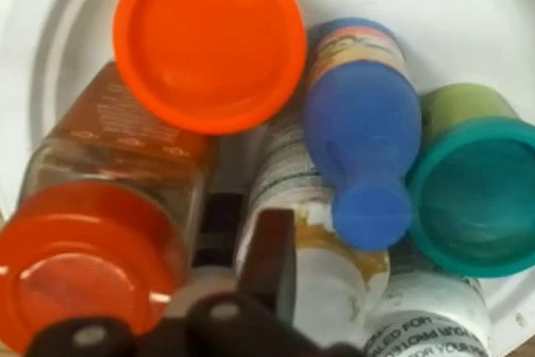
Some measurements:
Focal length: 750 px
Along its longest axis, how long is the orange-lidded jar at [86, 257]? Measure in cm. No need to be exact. The estimated length of the orange-lidded jar at [86, 257] is 7 centimeters.
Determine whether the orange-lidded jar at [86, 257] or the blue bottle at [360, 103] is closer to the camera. Of the orange-lidded jar at [86, 257] and the blue bottle at [360, 103], the one in front from the camera's view is the orange-lidded jar.
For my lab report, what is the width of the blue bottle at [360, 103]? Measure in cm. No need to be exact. To grasp the blue bottle at [360, 103], the gripper must open about 3 centimeters.
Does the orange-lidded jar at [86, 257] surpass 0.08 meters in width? No.
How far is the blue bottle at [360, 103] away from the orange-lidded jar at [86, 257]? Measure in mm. distance from the blue bottle at [360, 103] to the orange-lidded jar at [86, 257] is roughly 76 millimeters
